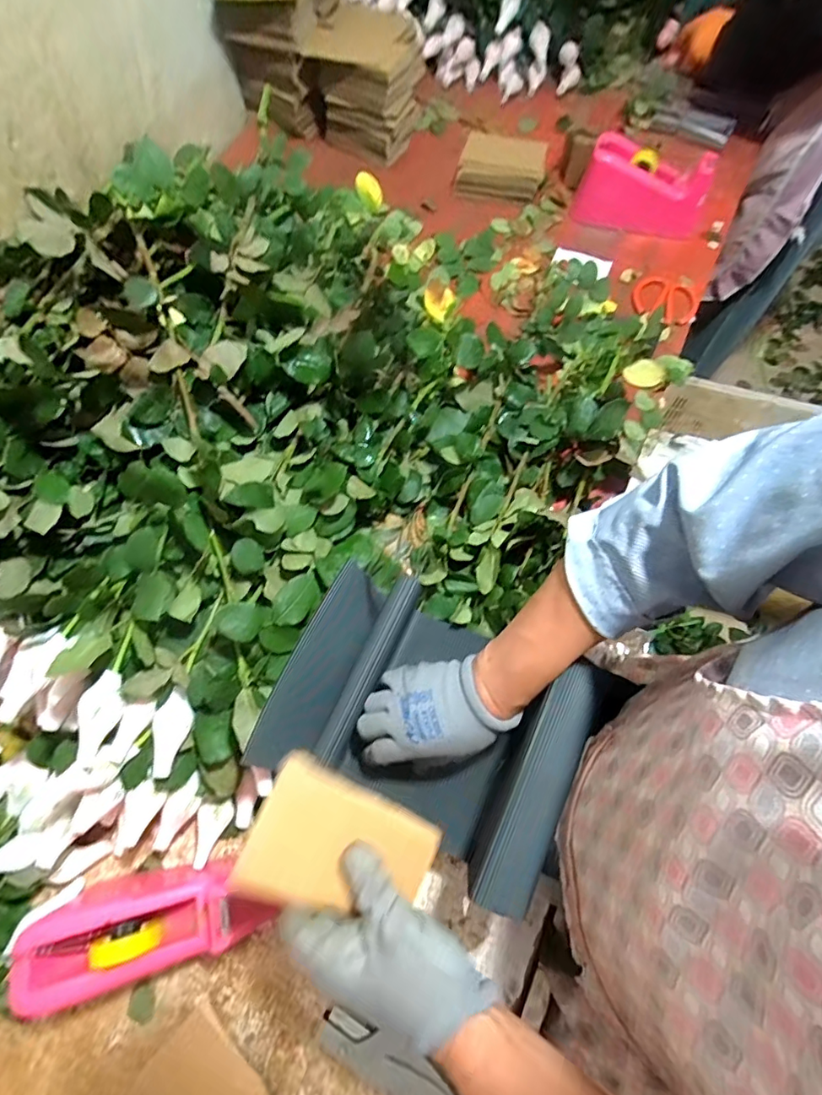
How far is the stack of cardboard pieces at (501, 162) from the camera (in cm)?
89.0
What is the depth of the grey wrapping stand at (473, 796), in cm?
49.4
